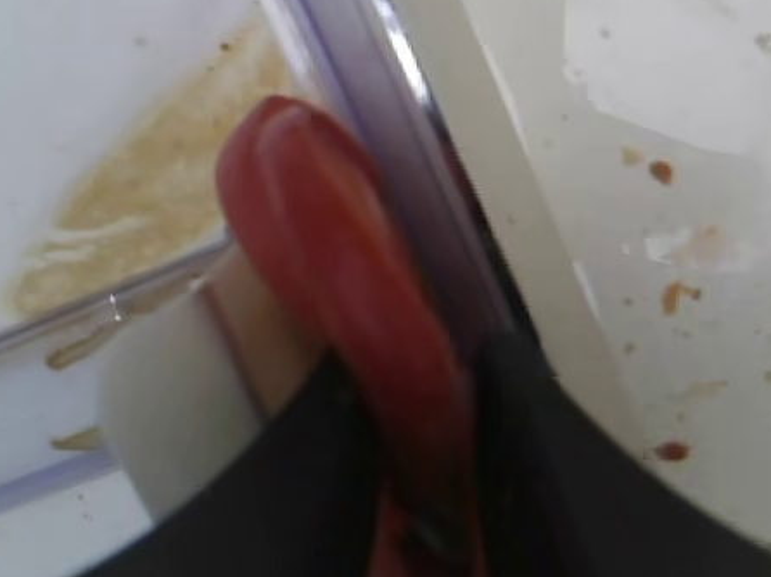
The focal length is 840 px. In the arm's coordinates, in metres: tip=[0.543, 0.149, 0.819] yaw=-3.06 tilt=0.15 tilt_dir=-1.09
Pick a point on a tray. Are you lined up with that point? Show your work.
Tray: at (439, 152)
Spot straight below the gripper: (430, 394)
Gap right in the picture ≈ 0.000 m
Gap up in the picture ≈ 0.028 m
Picture right, in the arm's axes = (cos(yaw), sin(yaw)) = (cos(-3.06), sin(-3.06)) = (-0.997, -0.082)
Picture up, in the arm's axes = (-sin(yaw), cos(yaw)) = (0.082, -0.997)
Move = gap right × picture right + gap up × picture up = 0.000 × (-0.997, -0.082) + 0.028 × (0.082, -0.997) = (0.002, -0.028) m
Goal = tip + move = (0.543, 0.149) + (0.002, -0.028) = (0.545, 0.121) m
Distance to move = √(0.002² + (-0.028)²) = 0.028 m
Lined up (within 0.02 m)? 0.028 ≥ 0.02, so no
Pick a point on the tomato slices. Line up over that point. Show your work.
Tomato slices: at (343, 327)
Spot straight below the gripper: (430, 394)
Gap right in the picture ≈ -0.010 m
Gap up in the picture ≈ 0.015 m
Picture right, in the arm's axes = (cos(yaw), sin(yaw)) = (cos(-3.06), sin(-3.06)) = (-0.997, -0.082)
Picture up, in the arm's axes = (-sin(yaw), cos(yaw)) = (0.082, -0.997)
Move = gap right × picture right + gap up × picture up = -0.010 × (-0.997, -0.082) + 0.015 × (0.082, -0.997) = (0.011, -0.014) m
Goal = tip + move = (0.543, 0.149) + (0.011, -0.014) = (0.554, 0.135) m
Distance to move = √(0.011² + (-0.014)²) = 0.018 m
Lined up before the move (within 0.02 m)? 0.018 < 0.02, so yes
